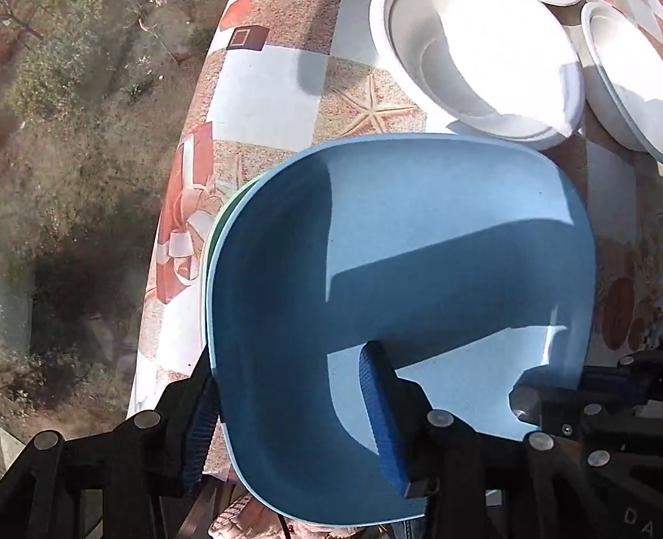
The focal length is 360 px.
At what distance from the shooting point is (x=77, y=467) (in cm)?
4.9

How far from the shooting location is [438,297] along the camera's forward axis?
10.9 cm

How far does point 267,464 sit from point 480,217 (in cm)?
10.3

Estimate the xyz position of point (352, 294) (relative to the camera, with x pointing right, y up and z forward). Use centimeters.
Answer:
(0.7, -0.8, 10.8)

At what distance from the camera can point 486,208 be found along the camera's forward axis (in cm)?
10.1

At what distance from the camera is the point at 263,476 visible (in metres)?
0.100

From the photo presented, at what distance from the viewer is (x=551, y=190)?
0.309 ft

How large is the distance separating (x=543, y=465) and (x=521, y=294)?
67mm

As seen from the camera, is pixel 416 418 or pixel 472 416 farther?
pixel 472 416

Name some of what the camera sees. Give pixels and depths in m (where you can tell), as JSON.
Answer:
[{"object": "blue plate", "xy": [419, 272], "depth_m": 0.107}, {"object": "bench", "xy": [268, 99]}]

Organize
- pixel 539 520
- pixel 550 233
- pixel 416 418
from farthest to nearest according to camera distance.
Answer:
pixel 550 233
pixel 416 418
pixel 539 520

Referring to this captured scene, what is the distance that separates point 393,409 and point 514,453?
0.031m

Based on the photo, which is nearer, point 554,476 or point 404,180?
point 554,476

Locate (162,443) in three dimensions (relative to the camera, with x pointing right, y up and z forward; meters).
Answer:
(-0.035, -0.038, 0.063)

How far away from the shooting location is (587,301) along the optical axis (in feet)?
0.331

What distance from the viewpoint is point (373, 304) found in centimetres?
10.9

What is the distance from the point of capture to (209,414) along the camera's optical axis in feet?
0.259

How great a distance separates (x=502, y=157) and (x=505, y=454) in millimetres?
76
